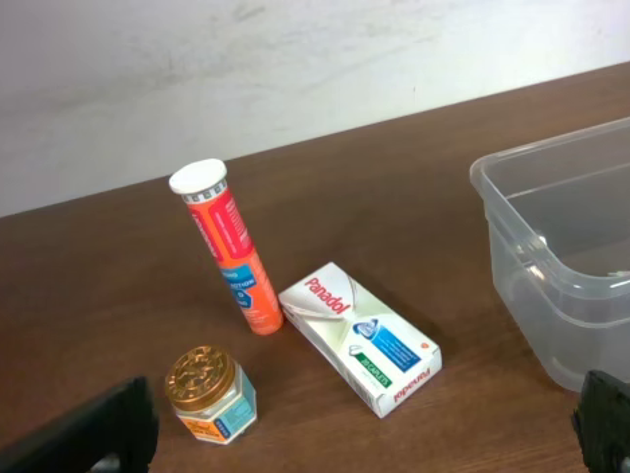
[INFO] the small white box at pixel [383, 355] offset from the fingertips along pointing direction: 0.14 meters
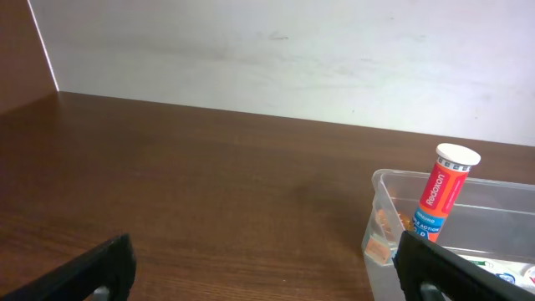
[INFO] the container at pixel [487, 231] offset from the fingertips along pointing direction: 0.17 meters
